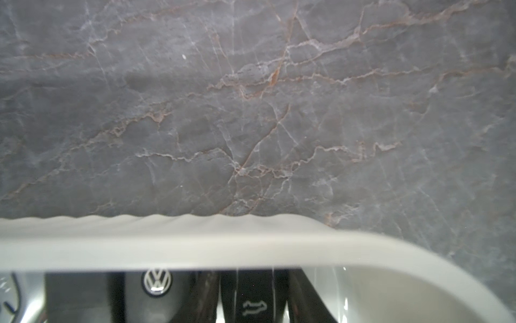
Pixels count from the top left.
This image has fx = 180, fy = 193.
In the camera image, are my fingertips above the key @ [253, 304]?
Yes
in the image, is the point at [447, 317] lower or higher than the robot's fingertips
Lower
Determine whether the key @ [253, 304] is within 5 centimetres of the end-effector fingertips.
Yes
